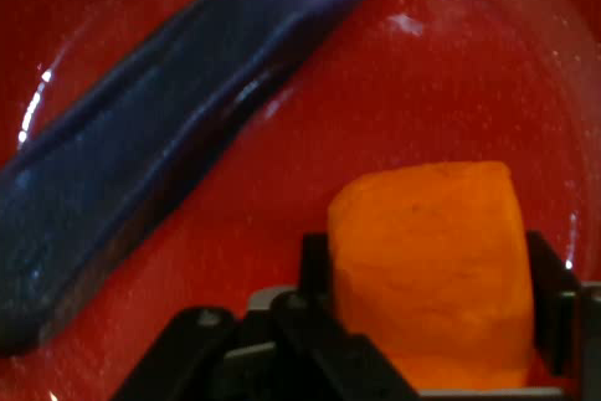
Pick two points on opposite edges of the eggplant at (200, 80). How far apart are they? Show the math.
Real span ≈ 3.7 cm
Edge pixels: (150, 34), (244, 122)
Span in the image = √((244 − 150)² + (122 − 34)²) = 129 px
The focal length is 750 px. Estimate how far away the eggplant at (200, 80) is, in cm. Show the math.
Depth = focal length × real span / span in the image = 750 × 3.7 / 129 = 21.5 cm
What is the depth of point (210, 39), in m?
0.21
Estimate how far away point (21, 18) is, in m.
0.24
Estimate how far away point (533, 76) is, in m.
0.24
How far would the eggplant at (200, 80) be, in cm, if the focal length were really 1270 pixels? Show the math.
Depth = focal length × real span / span in the image = 1270 × 3.7 / 129 = 36.4 cm
